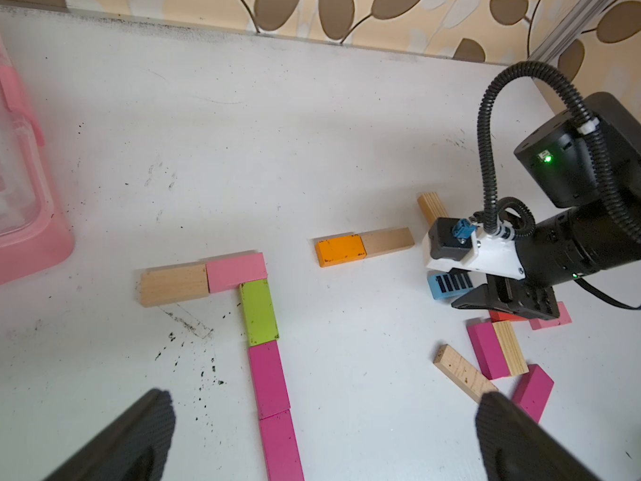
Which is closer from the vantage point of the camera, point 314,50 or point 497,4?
point 314,50

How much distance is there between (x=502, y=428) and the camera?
3.26 inches

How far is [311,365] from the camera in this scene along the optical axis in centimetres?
33.0

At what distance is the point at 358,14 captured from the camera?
55.6 centimetres

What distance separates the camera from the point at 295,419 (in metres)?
0.308

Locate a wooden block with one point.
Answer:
(388,242)

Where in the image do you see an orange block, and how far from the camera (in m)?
[340, 249], 0.379 m

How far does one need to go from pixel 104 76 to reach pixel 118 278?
26.2cm

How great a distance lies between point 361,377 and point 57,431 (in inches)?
10.39

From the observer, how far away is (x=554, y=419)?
37.9 cm

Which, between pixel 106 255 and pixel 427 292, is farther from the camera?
pixel 427 292

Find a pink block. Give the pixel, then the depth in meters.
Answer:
(237,270), 0.335 meters

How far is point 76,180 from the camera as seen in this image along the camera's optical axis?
34.2cm

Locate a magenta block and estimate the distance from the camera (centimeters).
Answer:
[268, 380], 30.3 centimeters

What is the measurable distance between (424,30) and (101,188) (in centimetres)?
62.2

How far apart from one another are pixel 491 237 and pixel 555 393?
240mm

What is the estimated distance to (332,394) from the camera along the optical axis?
1.065ft

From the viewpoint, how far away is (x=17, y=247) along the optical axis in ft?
0.826

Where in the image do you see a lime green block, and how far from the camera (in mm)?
[259,312], 324 mm

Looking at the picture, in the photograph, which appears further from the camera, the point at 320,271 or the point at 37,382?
the point at 320,271

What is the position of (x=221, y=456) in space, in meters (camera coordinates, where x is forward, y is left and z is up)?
(0.281, 0.086, -0.174)

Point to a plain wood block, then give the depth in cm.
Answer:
(169, 284), 31.2 cm

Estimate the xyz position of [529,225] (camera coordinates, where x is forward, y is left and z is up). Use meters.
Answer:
(0.322, -0.217, 0.015)
